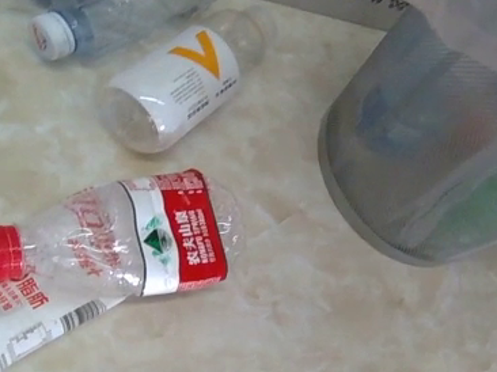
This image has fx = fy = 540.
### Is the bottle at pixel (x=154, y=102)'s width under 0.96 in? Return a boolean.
false

